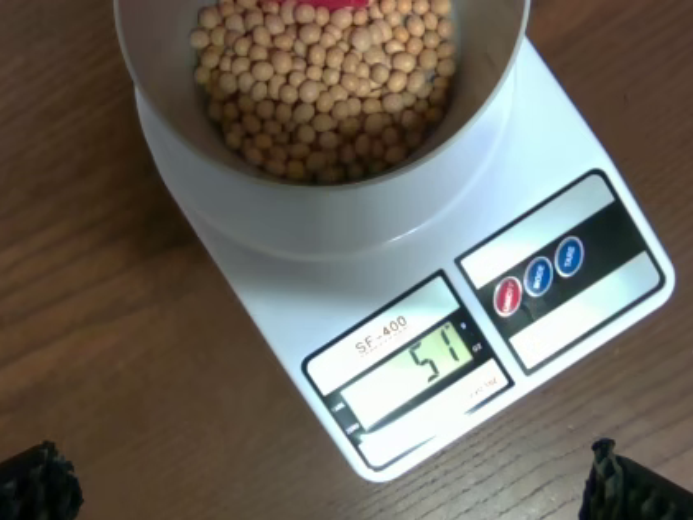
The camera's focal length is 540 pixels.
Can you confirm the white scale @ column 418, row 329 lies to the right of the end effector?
Yes.
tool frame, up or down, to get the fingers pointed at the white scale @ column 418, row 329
Down.
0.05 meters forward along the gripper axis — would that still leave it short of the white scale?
Yes.
